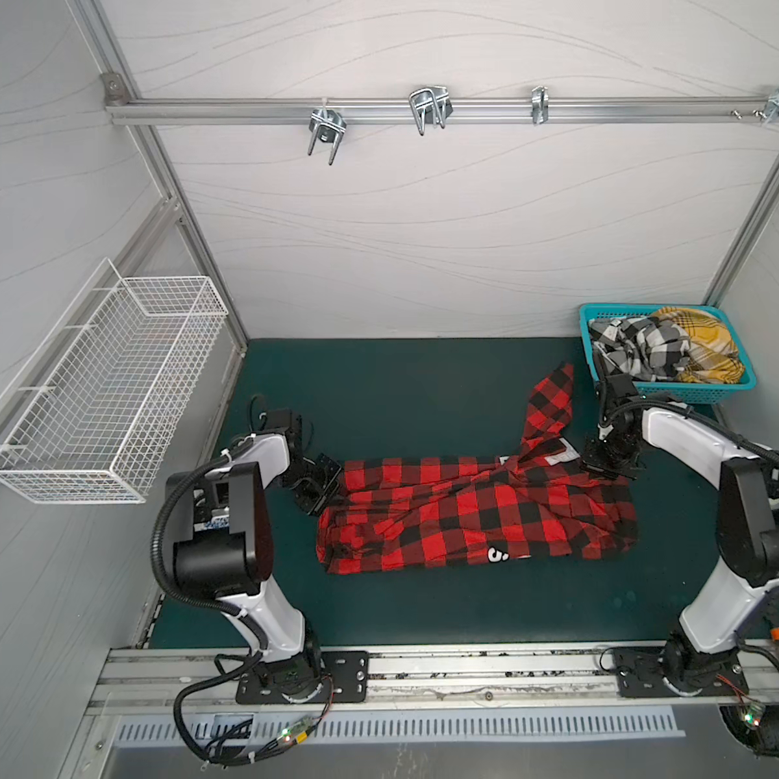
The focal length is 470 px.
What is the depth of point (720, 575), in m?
0.577
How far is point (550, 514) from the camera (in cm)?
91.6
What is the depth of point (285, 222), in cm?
102.2
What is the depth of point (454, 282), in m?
1.151
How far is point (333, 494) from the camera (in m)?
0.858
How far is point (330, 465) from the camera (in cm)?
86.6
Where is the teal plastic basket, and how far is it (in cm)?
(695, 392), 105.7 cm
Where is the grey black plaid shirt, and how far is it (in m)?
(656, 344), 1.078 m
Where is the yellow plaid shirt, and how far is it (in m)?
(713, 358), 1.067 m
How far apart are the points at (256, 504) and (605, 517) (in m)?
0.660
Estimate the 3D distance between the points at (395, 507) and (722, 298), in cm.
91.6
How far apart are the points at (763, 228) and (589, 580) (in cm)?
81.8
